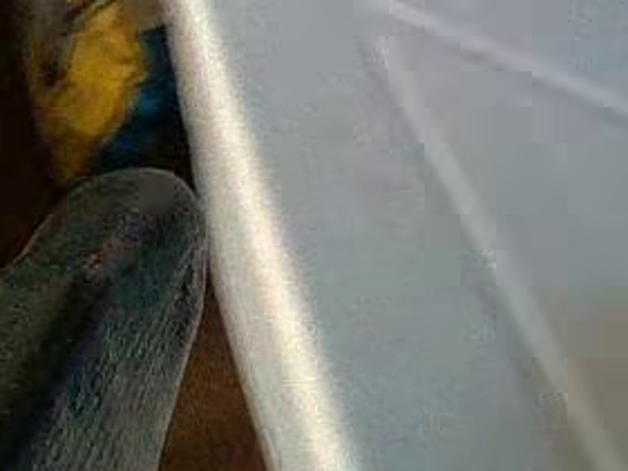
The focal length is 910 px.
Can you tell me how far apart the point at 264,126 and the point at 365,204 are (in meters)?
0.03

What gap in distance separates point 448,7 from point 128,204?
12.0 centimetres

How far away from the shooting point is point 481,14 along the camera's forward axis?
190 millimetres

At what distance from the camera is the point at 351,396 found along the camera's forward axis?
0.414ft

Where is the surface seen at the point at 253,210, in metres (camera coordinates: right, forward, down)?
(-0.010, 0.154, -0.004)

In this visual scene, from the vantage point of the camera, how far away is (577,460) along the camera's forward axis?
0.388ft

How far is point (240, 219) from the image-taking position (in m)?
0.16

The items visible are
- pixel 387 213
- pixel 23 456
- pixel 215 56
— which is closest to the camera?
pixel 23 456

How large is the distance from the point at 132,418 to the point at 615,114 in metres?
0.12

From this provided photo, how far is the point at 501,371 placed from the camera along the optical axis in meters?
0.13

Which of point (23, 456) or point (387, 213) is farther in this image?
point (387, 213)

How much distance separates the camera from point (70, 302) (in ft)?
0.24

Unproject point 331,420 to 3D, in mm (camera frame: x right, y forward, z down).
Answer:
(3, 126, 25)

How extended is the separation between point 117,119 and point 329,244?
2.269ft

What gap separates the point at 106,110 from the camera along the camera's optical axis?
31.63 inches

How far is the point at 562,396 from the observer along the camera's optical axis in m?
0.12

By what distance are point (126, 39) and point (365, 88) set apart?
2.023 ft

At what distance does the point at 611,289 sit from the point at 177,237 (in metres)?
0.07

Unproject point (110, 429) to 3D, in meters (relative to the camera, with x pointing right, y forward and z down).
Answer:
(-0.016, 0.076, 0.015)

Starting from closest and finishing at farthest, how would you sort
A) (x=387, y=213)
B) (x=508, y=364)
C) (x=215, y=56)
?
(x=508, y=364) < (x=387, y=213) < (x=215, y=56)

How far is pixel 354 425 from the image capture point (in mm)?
123
